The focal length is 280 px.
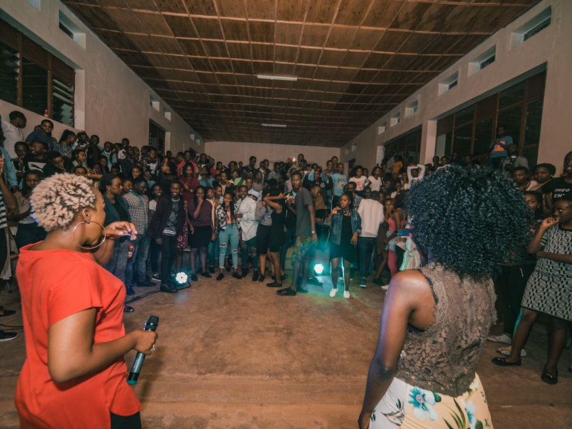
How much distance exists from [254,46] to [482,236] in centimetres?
844

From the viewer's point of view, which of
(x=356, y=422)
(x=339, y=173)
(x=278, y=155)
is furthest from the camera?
(x=278, y=155)

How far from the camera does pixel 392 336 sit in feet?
3.76

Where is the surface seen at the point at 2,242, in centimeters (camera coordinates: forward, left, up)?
(295, 309, -30)

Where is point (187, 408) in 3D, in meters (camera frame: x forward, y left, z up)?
(2.61, 0.93, -1.82)

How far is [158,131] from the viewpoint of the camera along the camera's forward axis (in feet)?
42.3

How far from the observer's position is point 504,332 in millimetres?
3940

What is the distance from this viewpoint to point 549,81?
606 cm

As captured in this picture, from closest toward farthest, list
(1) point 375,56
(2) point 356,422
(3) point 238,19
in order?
(2) point 356,422 < (3) point 238,19 < (1) point 375,56

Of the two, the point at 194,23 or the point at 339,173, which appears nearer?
the point at 194,23

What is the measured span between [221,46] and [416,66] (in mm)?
5901

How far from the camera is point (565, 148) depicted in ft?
18.7

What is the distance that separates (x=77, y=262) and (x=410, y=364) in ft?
4.57

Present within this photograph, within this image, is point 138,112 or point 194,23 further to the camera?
point 138,112

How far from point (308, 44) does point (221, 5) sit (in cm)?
257

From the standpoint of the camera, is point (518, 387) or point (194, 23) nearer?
point (518, 387)

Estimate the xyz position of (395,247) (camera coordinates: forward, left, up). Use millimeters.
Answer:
(5883, -2207, -669)

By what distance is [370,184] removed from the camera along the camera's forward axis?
9595 millimetres

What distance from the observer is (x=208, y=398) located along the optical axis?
8.89 ft

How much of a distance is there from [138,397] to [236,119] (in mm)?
14413

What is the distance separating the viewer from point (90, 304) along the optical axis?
3.19 feet

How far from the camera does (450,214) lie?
3.92 feet

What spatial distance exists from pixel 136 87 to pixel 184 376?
10.7 meters
